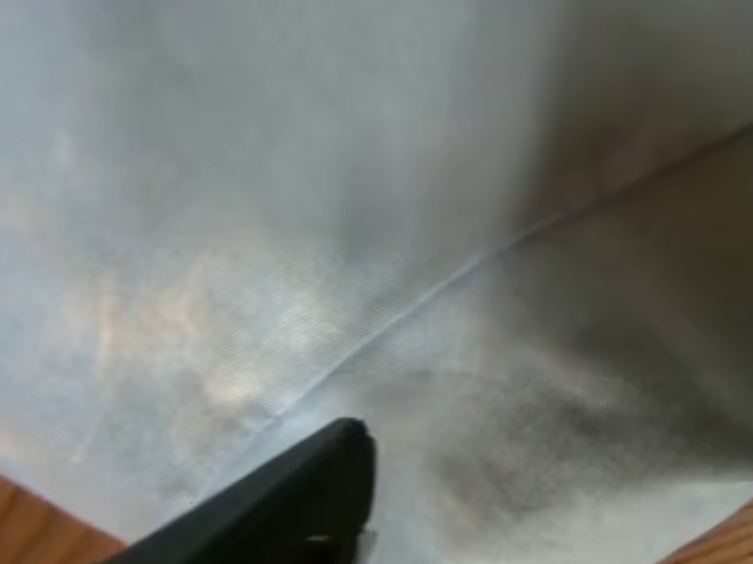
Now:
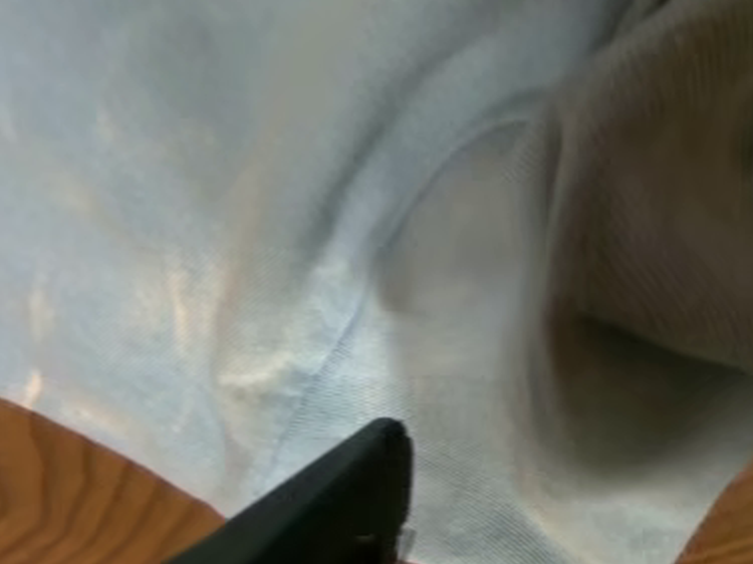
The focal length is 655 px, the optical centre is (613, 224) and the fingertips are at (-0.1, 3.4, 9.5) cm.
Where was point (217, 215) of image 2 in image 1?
[162, 243]
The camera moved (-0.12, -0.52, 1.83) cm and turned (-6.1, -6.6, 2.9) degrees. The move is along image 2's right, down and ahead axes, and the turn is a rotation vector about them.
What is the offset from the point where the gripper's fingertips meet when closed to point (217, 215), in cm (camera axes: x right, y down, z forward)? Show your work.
In image 1: (162, 243)
Lens distortion: small
With the camera's turn undone = (162, 243) rotated by (6.1, 6.6, -2.9) degrees = (265, 194)
Parallax in x = 265 - 217 = 48 px
Pixels from centre = 265 - 613 = -348 px
Depth = (focal length * move right - pixels from centre * move ahead) / parallax = (655 * (-0.12) - (-348) * 1.83) / 48 = (-78.6 - (-636.84)) / 48 = 558.24 / 48 = 11.6 cm
Right of the camera = (x - centre x) * depth / focal length = (217 - 613) * 11.6 / 655 = -7.0 cm
Down from the camera = (y - centre y) * depth / focal length = (215 - 224) * 11.6 / 655 = -0.2 cm
From the fingertips = (right, down, depth) - fingertips = (-7.0, -0.2, 11.6) - (-0.1, 3.4, 9.5) = (-6.9, -3.6, 2.1) cm
Between the fingers? no
